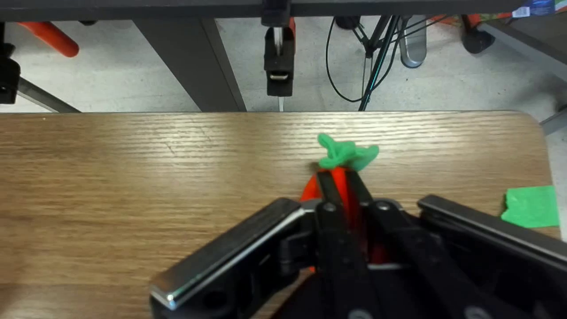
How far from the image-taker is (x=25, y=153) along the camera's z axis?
0.220 m

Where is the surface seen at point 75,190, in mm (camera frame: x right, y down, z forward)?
(-139, 20, 215)

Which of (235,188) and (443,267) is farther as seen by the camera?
(235,188)

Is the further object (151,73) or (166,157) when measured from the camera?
(151,73)

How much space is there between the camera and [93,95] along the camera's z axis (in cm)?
102.2

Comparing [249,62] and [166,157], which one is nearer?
[166,157]

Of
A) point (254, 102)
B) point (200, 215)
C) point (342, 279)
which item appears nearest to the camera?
point (342, 279)

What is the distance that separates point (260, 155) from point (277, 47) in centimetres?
9.2

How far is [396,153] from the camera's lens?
0.702 feet

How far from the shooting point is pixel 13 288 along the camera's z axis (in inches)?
8.05

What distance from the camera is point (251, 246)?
0.341 feet

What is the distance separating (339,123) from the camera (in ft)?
0.718

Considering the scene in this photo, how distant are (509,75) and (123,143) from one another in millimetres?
1116

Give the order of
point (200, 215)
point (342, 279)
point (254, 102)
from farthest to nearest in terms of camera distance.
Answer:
point (254, 102) → point (200, 215) → point (342, 279)

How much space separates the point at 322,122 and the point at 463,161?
9.5 centimetres

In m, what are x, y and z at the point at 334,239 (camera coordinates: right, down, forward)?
(0.015, 0.024, 0.101)

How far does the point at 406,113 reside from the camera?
219 mm

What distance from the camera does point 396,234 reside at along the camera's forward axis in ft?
0.363

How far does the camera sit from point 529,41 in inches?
33.12

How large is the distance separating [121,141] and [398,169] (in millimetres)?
186

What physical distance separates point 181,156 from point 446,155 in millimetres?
175

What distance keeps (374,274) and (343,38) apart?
104.3cm

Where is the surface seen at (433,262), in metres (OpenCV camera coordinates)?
(0.042, 0.028, 0.091)
